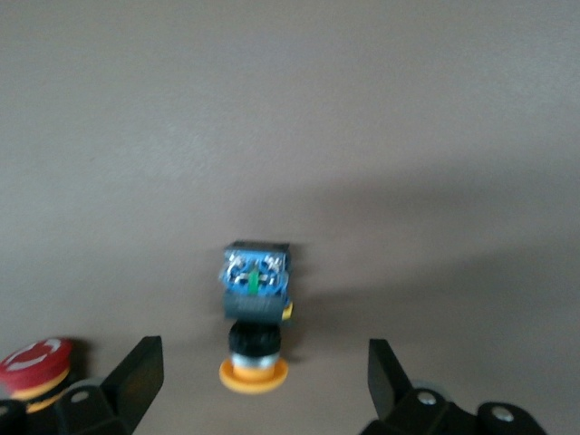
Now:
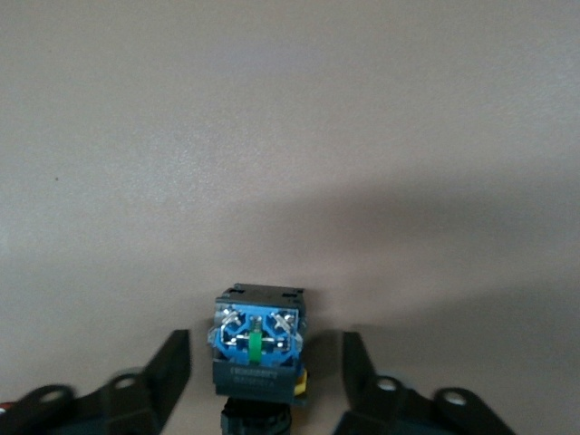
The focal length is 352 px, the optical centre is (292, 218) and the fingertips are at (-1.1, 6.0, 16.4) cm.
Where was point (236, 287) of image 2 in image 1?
[238, 242]
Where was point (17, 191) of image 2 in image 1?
[59, 170]
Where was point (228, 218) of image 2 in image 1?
[232, 189]
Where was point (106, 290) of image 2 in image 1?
[134, 247]
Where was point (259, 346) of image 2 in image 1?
[257, 283]
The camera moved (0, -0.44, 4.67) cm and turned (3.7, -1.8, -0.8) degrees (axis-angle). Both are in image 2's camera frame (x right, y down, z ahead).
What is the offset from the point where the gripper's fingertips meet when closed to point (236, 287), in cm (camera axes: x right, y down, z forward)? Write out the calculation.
In image 1: (238, 242)
Lens distortion: small
Without the rotation = (238, 242) rotated by (-3.7, 1.8, 0.8) degrees = (248, 264)
Parallax in y = 264 − 287 = -23 px
Pixels from centre = 264 − 218 = 46 px
Depth = (focal length × move down − pixels from centre × move ahead) ÷ parallax = (352 × (-0.44) − 46 × 4.67) ÷ (-23) = (-154.88 − 214.82) ÷ (-23) = -369.7 ÷ (-23) = 16.1 cm
Right of the camera = (x − centre x) × depth ÷ focal length = (236 − 292) × 16.1 ÷ 352 = -2.6 cm
Down from the camera = (y − centre y) × depth ÷ focal length = (287 − 218) × 16.1 ÷ 352 = 3.2 cm
From the fingertips = (right, down, depth) − fingertips = (-2.6, 3.2, 16.1) − (-1.1, 6.0, 16.4) = (-1.5, -2.8, -0.3) cm
Between the fingers? no
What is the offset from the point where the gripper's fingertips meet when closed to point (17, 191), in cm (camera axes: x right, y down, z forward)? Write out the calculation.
In image 1: (59, 170)
Lens distortion: small
Without the rotation = (59, 170) rotated by (-3.7, 1.8, 0.8) degrees = (77, 191)
Parallax in x = 77 − 17 = 60 px
Pixels from centre = 77 − 292 = -215 px
Depth = (focal length × move right − pixels from centre × move ahead) ÷ parallax = (352 × 0 − (-215) × 4.67) ÷ 60 = (0 − (-1004.05)) ÷ 60 = 1004.05 ÷ 60 = 16.7 cm
Right of the camera ≈ -13.2 cm
Down from the camera ≈ -1.3 cm
From the fingertips = (right, down, depth) − fingertips = (-13.2, -1.3, 16.7) − (-1.1, 6.0, 16.4) = (-12.1, -7.3, 0.3) cm
Between the fingers? no
